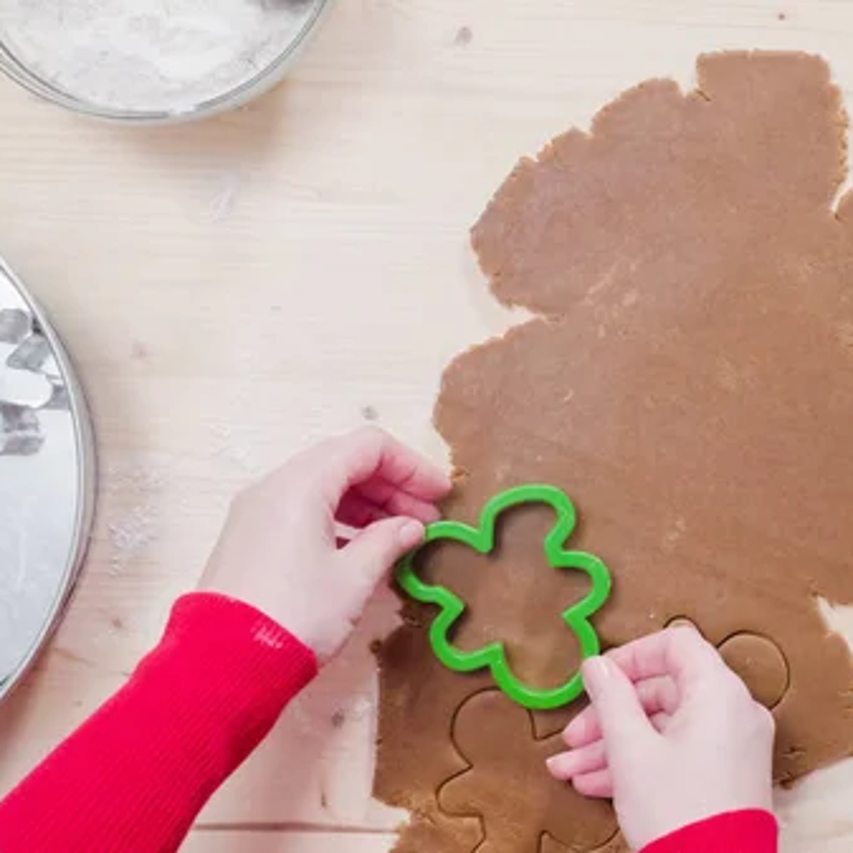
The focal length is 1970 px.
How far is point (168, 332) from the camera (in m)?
0.84
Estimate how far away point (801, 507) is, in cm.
83.7
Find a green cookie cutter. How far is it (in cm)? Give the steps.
Location: (555, 563)
Opposite edges: (494, 497), (535, 709)
Apparent size = √((535 - 494)² + (709 - 497)²) = 216 px
True size ≈ 9.0 cm
Distance from the camera = focal length · true size / apparent size = 1970 · 9.0 / 216 = 82.1 cm
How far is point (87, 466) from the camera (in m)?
0.83
